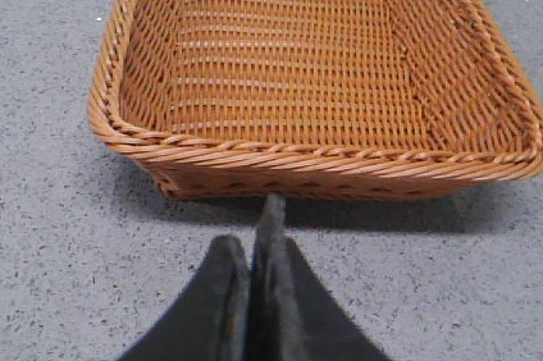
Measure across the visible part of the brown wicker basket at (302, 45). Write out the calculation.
True span ≈ 24.3 cm
Edges: (106, 37), (504, 40)
Span in the image = √((504 − 106)² + (40 − 37)²) = 398 px
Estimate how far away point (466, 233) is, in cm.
36.1
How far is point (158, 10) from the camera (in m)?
0.438
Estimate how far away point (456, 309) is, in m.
0.323
